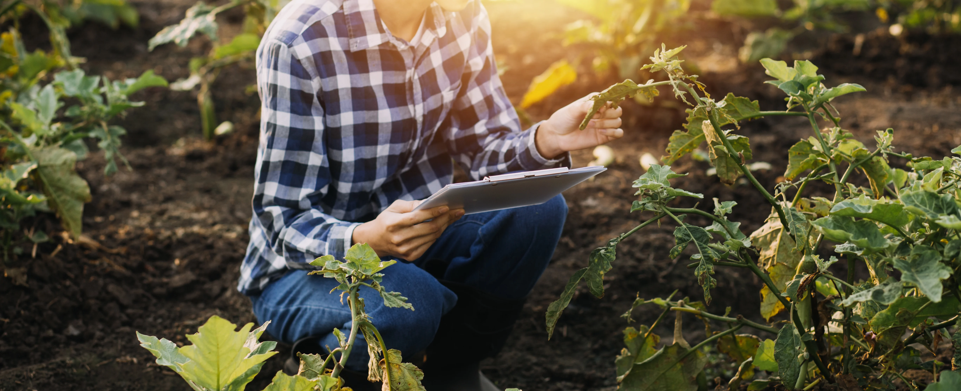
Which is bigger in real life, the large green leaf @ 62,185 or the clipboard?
the clipboard
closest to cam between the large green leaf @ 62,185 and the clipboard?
the clipboard
